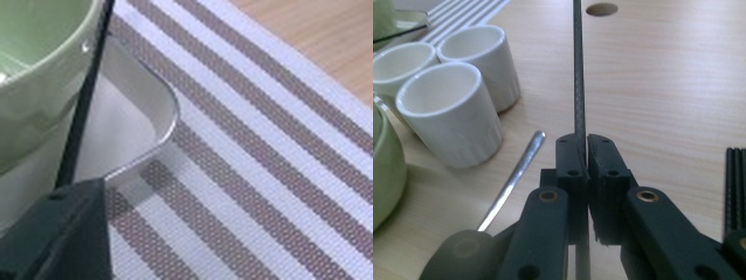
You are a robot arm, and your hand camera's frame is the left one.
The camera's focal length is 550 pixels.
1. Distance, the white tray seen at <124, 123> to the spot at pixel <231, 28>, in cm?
around 9.4 cm
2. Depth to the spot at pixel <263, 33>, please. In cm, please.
around 29.6 cm
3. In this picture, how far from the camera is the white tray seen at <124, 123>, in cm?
around 23.8 cm
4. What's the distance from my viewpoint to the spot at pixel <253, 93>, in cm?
around 26.2 cm
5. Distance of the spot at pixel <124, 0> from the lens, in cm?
around 30.3 cm
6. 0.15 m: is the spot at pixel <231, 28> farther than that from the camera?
yes
